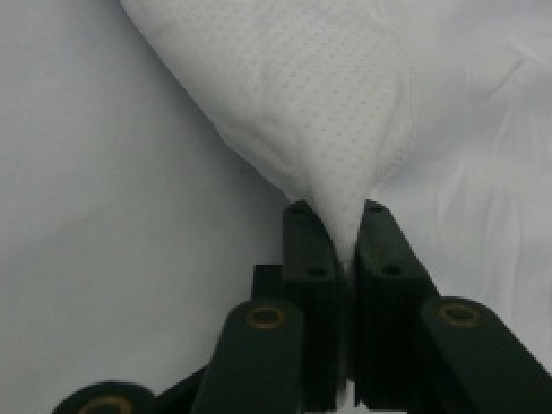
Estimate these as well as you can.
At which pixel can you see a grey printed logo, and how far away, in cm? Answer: Not found
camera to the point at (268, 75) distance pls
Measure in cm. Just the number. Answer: 9.8
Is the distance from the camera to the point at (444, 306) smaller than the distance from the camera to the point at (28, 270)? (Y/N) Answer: Y
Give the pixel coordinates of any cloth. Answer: (345, 116)
